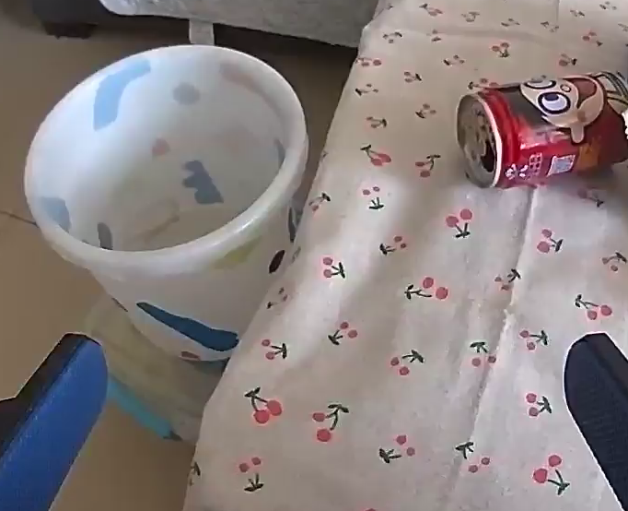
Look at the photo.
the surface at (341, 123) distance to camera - 0.317 metres
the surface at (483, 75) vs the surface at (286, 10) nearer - the surface at (483, 75)
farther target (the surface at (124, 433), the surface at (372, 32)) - the surface at (124, 433)
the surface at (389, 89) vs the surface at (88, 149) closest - the surface at (389, 89)
